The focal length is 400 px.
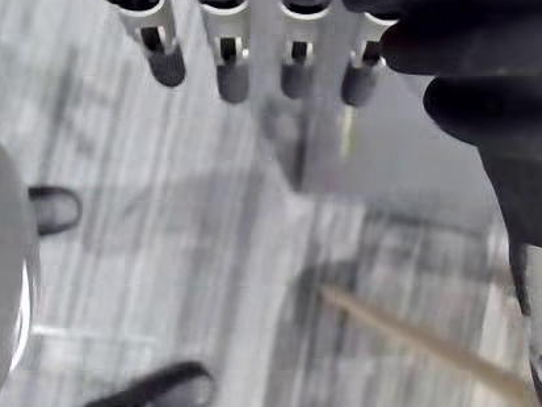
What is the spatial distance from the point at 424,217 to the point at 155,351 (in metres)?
0.516

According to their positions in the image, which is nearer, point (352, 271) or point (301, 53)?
point (301, 53)

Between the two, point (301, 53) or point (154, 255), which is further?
point (154, 255)

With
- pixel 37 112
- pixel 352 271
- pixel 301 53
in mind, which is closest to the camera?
pixel 301 53

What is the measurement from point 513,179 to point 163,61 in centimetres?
12.4

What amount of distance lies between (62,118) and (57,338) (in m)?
0.300

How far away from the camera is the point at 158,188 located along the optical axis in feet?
1.906

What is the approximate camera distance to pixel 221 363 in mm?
619

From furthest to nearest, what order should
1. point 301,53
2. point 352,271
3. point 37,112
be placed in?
point 352,271
point 37,112
point 301,53

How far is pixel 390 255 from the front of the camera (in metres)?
0.724

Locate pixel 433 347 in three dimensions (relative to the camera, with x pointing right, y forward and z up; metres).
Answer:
(0.183, 0.455, -0.162)

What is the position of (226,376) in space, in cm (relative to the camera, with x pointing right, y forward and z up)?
(-7.1, 62.2, -26.9)

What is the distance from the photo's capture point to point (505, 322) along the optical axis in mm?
826

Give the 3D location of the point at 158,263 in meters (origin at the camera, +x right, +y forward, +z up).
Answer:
(-0.169, 0.583, -0.088)

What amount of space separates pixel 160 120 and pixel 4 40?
220 mm

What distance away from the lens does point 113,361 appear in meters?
0.562

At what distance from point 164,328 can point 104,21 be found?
452 millimetres

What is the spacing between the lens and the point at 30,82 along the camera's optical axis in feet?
1.698

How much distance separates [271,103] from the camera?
64.0cm

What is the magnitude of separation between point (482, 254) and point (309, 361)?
41.4cm

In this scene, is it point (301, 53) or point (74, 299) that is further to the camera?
point (74, 299)

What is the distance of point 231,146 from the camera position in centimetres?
61.9

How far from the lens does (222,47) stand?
149 millimetres
